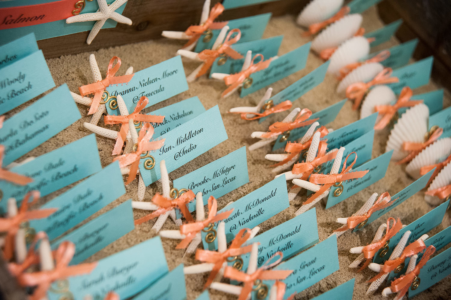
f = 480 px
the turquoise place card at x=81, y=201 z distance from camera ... 0.342 meters
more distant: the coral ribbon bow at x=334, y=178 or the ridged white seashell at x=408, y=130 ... the ridged white seashell
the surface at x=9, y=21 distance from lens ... 0.367 meters
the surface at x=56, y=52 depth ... 0.420 meters
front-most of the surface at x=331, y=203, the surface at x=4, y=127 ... the surface at x=4, y=127
